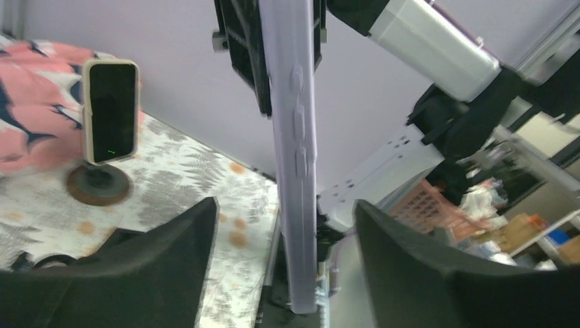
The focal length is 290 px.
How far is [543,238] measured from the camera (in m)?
3.413

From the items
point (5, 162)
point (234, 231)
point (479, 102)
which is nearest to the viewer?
point (479, 102)

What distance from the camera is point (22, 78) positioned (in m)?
0.458

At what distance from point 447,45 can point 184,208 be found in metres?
0.479

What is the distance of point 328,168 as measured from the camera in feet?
2.740

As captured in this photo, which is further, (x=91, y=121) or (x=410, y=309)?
(x=91, y=121)

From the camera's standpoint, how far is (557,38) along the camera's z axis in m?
0.608

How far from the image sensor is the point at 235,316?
44.0 centimetres

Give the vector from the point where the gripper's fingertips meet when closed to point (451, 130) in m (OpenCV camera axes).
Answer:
(0.210, -0.067, 0.229)

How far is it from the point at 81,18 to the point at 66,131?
0.377m

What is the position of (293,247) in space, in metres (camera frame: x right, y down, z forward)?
(0.001, 0.031, 0.114)

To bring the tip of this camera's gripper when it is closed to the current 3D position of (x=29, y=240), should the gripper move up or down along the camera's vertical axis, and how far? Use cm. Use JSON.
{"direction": "down", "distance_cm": 7.5}

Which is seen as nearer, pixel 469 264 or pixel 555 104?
pixel 469 264

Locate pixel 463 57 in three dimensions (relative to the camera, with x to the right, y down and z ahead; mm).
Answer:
(192, -122, 326)

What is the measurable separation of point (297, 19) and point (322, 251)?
0.453 m

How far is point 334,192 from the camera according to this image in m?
0.481

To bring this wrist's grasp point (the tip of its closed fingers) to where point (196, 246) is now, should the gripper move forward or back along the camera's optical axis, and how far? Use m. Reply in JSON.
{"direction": "back", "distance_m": 0.033}

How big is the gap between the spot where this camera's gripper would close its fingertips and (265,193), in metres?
0.563

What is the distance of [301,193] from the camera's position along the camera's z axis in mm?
100

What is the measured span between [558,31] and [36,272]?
862 millimetres

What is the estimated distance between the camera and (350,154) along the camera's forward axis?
0.806 m

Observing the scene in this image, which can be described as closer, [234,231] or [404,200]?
[234,231]

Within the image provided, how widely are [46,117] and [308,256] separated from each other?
1.699 feet

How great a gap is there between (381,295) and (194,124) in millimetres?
752

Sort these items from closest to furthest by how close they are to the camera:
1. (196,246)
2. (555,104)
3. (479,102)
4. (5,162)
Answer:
(196,246), (479,102), (5,162), (555,104)

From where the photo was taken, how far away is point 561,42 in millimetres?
610

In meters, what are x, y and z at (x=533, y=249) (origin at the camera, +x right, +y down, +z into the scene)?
(2.898, 0.985, 3.485)
